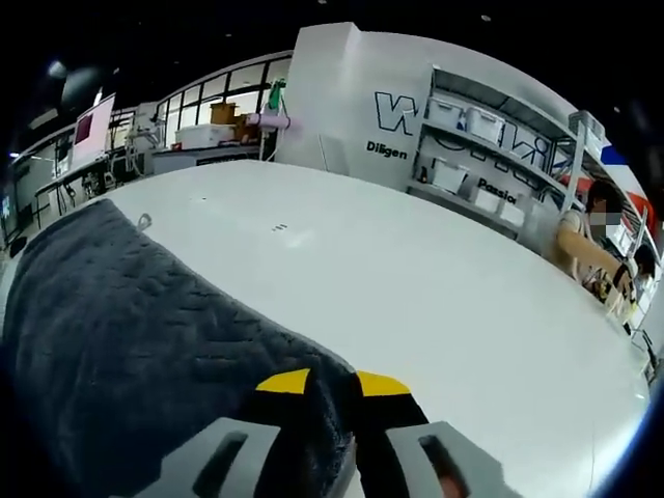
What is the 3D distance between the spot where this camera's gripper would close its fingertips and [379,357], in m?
0.029

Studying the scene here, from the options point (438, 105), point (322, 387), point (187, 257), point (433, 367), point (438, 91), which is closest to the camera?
point (322, 387)

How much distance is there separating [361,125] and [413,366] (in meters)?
2.584

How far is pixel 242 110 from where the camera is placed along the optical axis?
300.7cm

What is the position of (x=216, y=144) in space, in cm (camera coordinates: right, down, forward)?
(-118.4, -123.6, 175.5)

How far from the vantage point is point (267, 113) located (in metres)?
1.804

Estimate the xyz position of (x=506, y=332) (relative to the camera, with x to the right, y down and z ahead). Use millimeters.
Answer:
(196, 75, 180)

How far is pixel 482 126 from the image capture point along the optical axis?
1.133 meters

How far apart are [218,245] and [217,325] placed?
13.1 centimetres

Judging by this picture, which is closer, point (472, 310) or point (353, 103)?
point (472, 310)

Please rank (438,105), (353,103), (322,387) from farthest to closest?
1. (353,103)
2. (438,105)
3. (322,387)

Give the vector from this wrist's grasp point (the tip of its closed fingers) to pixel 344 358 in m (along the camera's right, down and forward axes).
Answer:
(-0.003, 0.008, 0.012)

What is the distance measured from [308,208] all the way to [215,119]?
274.3 centimetres

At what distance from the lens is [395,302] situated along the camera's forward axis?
0.659ft

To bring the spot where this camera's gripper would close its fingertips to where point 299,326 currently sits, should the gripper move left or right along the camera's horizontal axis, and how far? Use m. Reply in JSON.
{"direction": "left", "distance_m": 0.036}

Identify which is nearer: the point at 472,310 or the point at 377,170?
the point at 472,310

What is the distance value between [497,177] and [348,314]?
2580 millimetres

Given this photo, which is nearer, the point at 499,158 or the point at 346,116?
the point at 499,158

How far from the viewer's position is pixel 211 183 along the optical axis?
47.5 cm

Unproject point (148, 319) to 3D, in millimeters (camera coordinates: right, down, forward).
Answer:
(-135, 39, 115)

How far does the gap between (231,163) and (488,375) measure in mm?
1041

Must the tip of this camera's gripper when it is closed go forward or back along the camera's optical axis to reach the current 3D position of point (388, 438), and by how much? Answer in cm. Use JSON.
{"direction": "back", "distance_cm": 7.5}

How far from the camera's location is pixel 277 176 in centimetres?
60.8

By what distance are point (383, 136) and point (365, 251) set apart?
235.7 centimetres

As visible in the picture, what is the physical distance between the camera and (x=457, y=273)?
0.275 metres

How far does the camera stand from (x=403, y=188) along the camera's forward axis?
2232 millimetres

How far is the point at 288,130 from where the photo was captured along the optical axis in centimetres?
224.1
